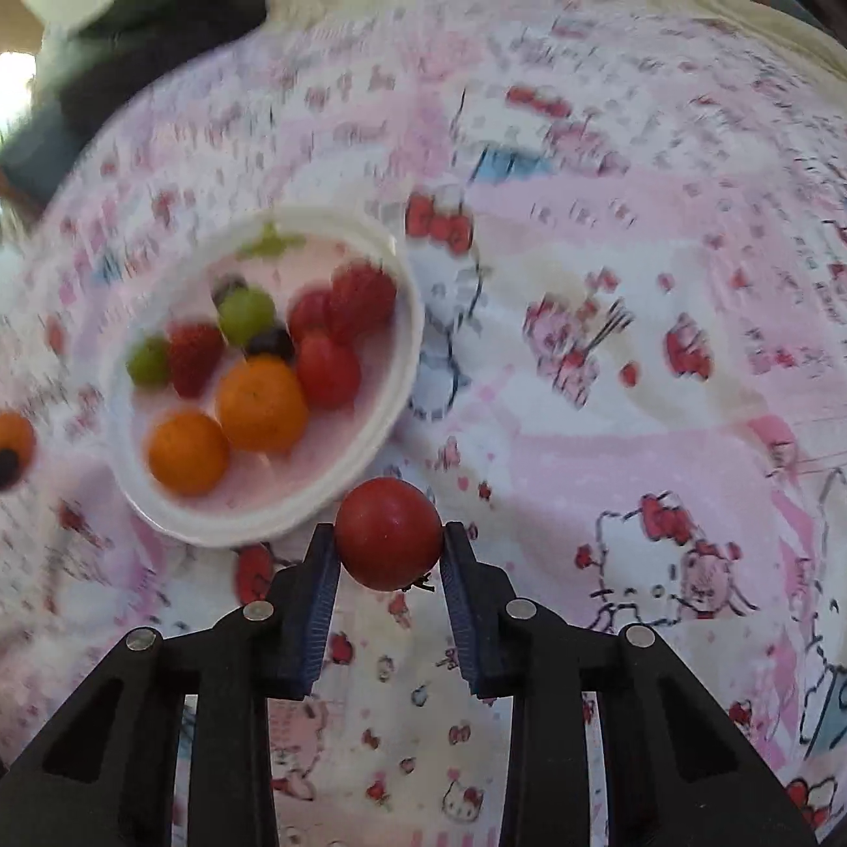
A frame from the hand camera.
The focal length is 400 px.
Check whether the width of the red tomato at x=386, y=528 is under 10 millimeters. nope
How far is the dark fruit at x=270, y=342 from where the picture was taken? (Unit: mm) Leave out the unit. 194
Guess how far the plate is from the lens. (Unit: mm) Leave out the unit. 183
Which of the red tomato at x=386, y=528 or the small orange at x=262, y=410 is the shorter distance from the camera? red tomato
